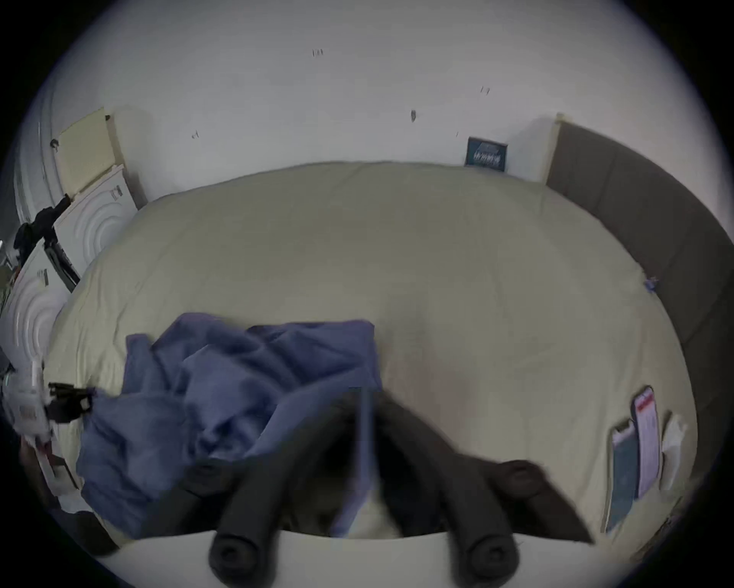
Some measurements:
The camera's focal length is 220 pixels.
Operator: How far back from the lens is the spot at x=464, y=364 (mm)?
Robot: It's about 177 millimetres away.
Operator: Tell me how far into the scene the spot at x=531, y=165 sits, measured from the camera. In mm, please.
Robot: I'd say 626 millimetres.
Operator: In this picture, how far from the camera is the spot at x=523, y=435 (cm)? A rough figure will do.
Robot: Approximately 13 centimetres.
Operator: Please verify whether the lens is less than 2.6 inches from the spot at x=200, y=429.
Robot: No
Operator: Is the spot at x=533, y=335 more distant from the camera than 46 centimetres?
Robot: No
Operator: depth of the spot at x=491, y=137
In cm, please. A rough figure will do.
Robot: It's roughly 59 centimetres from the lens.
